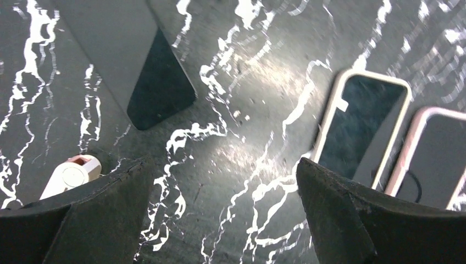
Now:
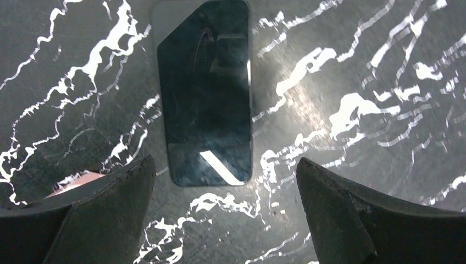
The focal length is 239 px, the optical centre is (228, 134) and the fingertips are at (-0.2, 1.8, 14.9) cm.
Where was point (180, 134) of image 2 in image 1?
[122, 85]
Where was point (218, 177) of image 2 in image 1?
[171, 107]
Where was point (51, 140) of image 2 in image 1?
[30, 144]
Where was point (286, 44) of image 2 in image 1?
out of view
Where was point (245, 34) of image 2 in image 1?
out of view
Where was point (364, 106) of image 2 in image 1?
out of view
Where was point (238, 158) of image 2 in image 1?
[177, 84]
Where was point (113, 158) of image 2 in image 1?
[84, 136]
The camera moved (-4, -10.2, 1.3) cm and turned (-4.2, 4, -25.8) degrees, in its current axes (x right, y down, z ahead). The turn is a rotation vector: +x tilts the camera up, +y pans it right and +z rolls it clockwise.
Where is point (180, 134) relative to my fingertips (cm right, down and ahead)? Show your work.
Same point in image 1: (122, 85)
Lens distortion: small
With the camera's turn undone = (122, 85) rotated by (4.2, -4, 25.8) degrees = (137, 17)
Parallax in y = 17 − 134 = -117 px
Pixels from centre = 17 − 134 = -117 px
Depth = (focal length × move down − pixels from centre × move ahead) ÷ parallax = (239 × (-10.2) − (-117) × 1.3) ÷ (-117) = (-2437.8 − (-152.1)) ÷ (-117) = -2285.7 ÷ (-117) = 19.5 cm
Right of the camera = (x − centre x) × depth ÷ focal length = (180 − 228) × 19.5 ÷ 239 = -3.9 cm
Down from the camera = (y − centre y) × depth ÷ focal length = (134 − 134) × 19.5 ÷ 239 = 0.0 cm
Offset = (right, down, depth) − fingertips = (-3.9, 0.0, 19.5) − (-0.2, 1.8, 14.9) = (-3.7, -1.8, 4.6) cm
Would the fingertips close on that exact spot? no
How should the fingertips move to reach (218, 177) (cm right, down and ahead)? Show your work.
Same point in image 1: (171, 107)
Lens distortion: small
With the camera's turn undone = (171, 107) rotated by (4.2, -4, 25.8) degrees = (175, 62)
Parallax in y = 62 − 177 = -115 px
Pixels from centre = 62 − 134 = -72 px
Depth = (focal length × move down − pixels from centre × move ahead) ÷ parallax = (239 × (-10.2) − (-72) × 1.3) ÷ (-115) = (-2437.8 − (-93.6)) ÷ (-115) = -2344.2 ÷ (-115) = 20.4 cm
Right of the camera = (x − centre x) × depth ÷ focal length = (218 − 228) × 20.4 ÷ 239 = -0.9 cm
Down from the camera = (y − centre y) × depth ÷ focal length = (177 − 134) × 20.4 ÷ 239 = 3.7 cm
Offset = (right, down, depth) − fingertips = (-0.9, 3.7, 20.4) − (-0.2, 1.8, 14.9) = (-0.7, 1.9, 5.5) cm
Would the fingertips close on that exact spot? no
